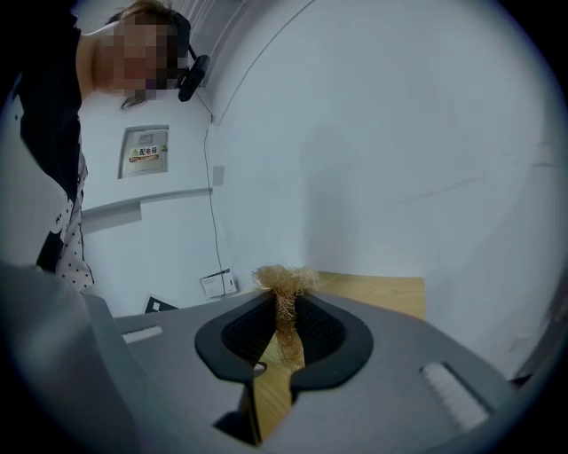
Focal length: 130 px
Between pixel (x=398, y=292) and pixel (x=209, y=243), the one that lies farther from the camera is pixel (x=209, y=243).
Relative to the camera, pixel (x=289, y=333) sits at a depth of 9.8 centimeters.
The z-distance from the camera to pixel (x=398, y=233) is 32.7 centimeters.
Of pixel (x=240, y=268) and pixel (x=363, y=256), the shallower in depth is pixel (x=363, y=256).
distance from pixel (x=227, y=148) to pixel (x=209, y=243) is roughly 86.0 centimeters
